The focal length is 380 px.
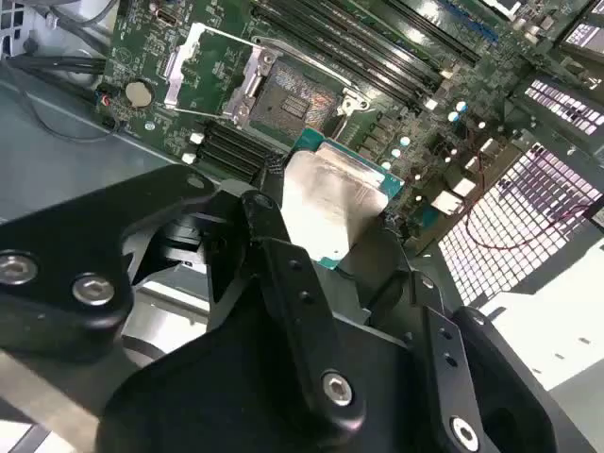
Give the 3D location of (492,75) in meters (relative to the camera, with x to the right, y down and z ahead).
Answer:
(0.146, -0.113, 0.282)

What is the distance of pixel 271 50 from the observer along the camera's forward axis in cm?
27.1

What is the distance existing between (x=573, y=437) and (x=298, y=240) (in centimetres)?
10.5

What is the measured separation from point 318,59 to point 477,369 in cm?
24.2

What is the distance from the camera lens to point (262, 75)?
0.927 feet

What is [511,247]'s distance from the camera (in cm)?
25.3

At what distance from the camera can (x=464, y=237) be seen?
302 millimetres

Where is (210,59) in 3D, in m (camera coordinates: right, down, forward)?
(-0.067, -0.124, 0.281)

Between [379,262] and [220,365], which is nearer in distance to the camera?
[220,365]

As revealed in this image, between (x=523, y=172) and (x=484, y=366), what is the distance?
222 mm

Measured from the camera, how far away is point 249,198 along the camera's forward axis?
11.0 cm

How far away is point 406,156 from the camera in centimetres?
32.2

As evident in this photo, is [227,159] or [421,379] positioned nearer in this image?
[421,379]

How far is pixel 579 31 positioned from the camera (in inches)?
9.90

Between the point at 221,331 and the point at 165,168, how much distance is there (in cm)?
5.2

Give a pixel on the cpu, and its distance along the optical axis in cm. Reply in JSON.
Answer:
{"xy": [331, 203], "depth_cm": 14.7}

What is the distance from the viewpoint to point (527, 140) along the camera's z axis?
28.0 centimetres

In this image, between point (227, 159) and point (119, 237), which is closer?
point (119, 237)
